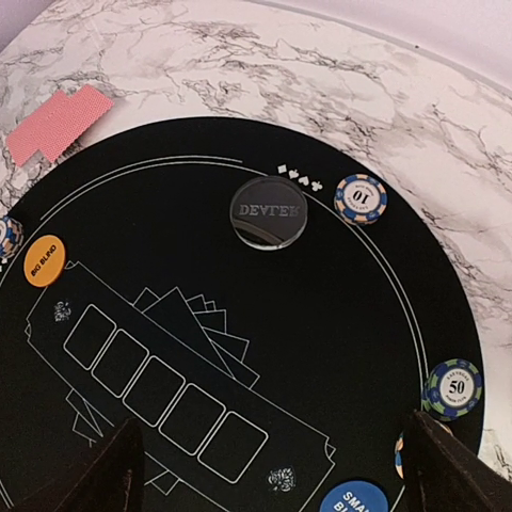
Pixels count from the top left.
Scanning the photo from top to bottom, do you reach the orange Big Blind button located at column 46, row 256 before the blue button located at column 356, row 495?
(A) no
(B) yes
(B)

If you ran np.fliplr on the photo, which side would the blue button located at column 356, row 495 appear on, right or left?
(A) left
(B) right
(A)

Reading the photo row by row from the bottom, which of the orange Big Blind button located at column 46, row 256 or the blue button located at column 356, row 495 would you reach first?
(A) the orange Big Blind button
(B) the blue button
(B)

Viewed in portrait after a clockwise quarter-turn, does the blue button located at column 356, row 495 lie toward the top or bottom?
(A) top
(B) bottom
(B)

